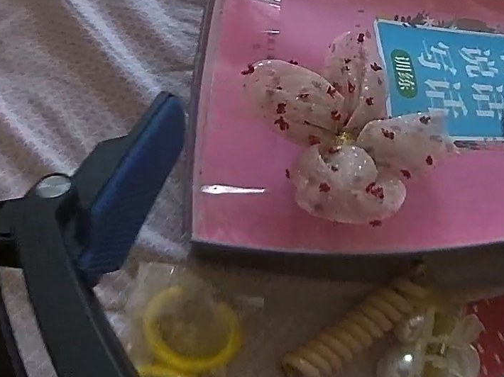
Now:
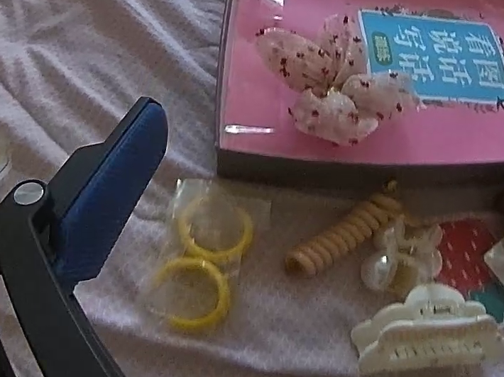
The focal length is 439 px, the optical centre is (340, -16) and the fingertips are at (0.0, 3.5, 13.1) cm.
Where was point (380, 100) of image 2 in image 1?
[406, 152]
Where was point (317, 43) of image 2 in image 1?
[325, 75]
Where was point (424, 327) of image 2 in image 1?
out of view
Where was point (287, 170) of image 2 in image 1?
[286, 257]
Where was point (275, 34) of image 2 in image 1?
[270, 68]
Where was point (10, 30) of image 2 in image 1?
out of view
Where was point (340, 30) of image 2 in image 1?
[353, 51]
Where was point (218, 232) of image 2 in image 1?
[196, 335]
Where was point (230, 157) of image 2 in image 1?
[206, 246]
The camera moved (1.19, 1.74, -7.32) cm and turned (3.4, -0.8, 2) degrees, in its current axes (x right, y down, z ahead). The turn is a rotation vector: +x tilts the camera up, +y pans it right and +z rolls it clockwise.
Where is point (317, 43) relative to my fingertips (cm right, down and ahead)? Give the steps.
Same point in image 1: (325, 75)
Lens distortion: small
Corrected for the turn = (325, 75) rotated by (-3.4, 0.8, -2) degrees = (335, 103)
Shift in y = 103 - 43 = 60 px
Pixels from centre = 103 - (-16) = 119 px
Depth = (focal length × move down - pixels from centre × move ahead) / shift = (439 × 1.74 - 119 × (-7.32)) / 60 = (763.86 - (-871.08)) / 60 = 1634.94 / 60 = 27.2 cm
Right of the camera = (x - centre x) × depth / focal length = (317 - 340) × 27.2 / 439 = -1.4 cm
Down from the camera = (y - centre y) × depth / focal length = (43 - (-16)) × 27.2 / 439 = 3.7 cm
Offset = (right, down, depth) - fingertips = (-1.4, 3.7, 27.2) - (0.0, 3.5, 13.1) = (-1.4, 0.2, 14.1) cm
Between the fingers? no
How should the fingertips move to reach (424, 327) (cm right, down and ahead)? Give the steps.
Same point in image 1: out of view, so can't triangulate
Depth ≈ 14.9 cm
Right of the camera ≈ 3.7 cm
Down from the camera ≈ 15.4 cm
Offset = (right, down, depth) - fingertips = (3.7, 15.4, 14.9) - (0.0, 3.5, 13.1) = (3.7, 11.9, 1.8) cm
Between the fingers? no
